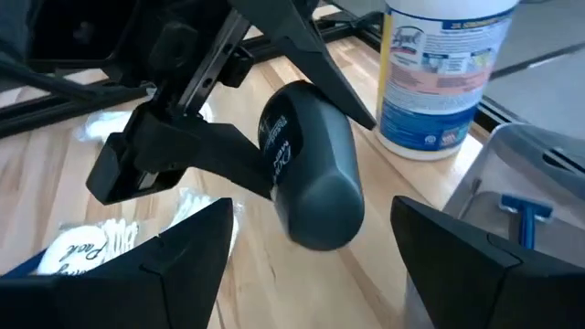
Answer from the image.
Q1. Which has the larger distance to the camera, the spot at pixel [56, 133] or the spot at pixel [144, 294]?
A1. spot at pixel [56, 133]

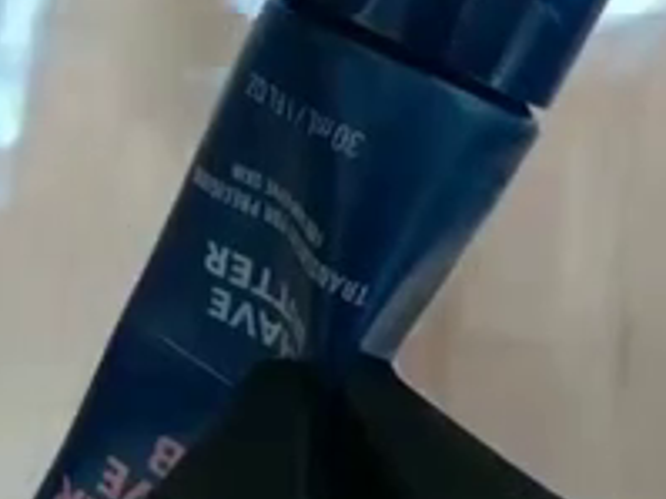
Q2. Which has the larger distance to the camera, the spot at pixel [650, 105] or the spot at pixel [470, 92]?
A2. spot at pixel [650, 105]

